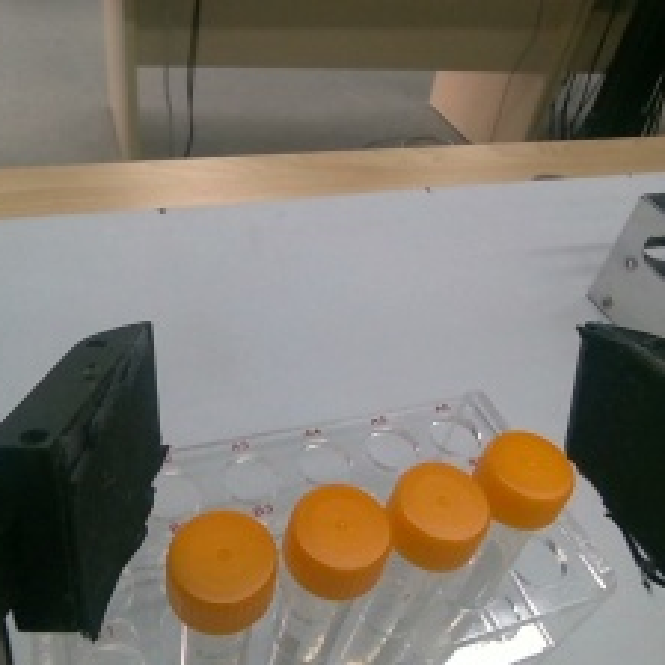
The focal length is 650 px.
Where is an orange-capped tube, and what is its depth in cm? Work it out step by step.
Pixel: (224, 553)
Opposite edges: (176, 611), (262, 611)
Span in the image = 262 − 176 = 86 px
Real span ≈ 1.6 cm
Depth = focal length × real span ÷ span in the image = 650 × 1.6 ÷ 86 = 12.1 cm
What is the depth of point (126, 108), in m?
1.568
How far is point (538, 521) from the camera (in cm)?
14.2
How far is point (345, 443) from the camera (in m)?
0.207
